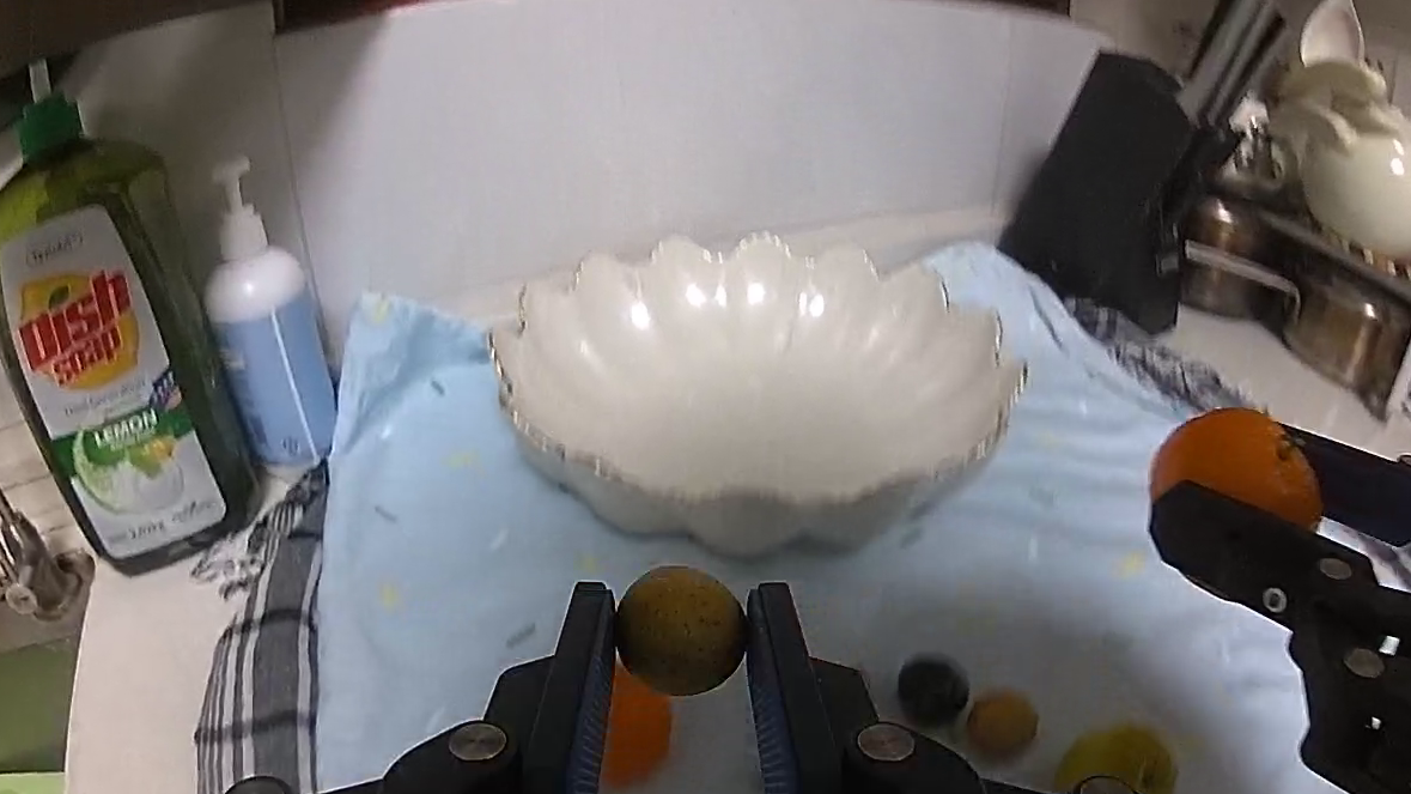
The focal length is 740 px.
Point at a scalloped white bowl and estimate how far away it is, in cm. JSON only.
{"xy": [750, 399], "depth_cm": 45.4}
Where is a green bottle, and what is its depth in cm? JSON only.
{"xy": [99, 329], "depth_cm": 25.9}
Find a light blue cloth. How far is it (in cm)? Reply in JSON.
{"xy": [1037, 577], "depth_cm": 32.2}
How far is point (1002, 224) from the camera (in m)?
0.66
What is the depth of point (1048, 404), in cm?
45.4
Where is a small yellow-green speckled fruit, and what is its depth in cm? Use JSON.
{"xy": [677, 620], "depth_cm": 11.6}
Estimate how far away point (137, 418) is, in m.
0.29
